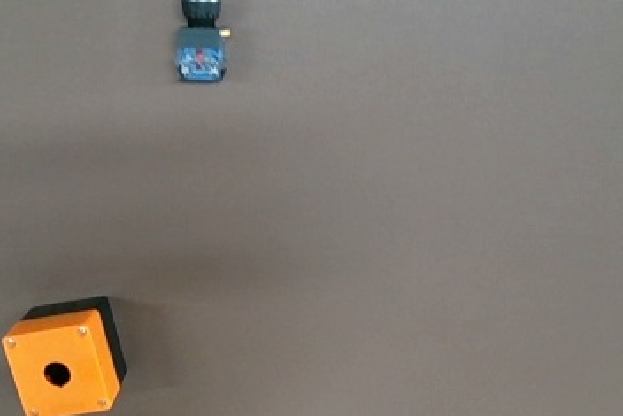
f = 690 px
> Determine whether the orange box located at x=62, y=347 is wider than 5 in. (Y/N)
N
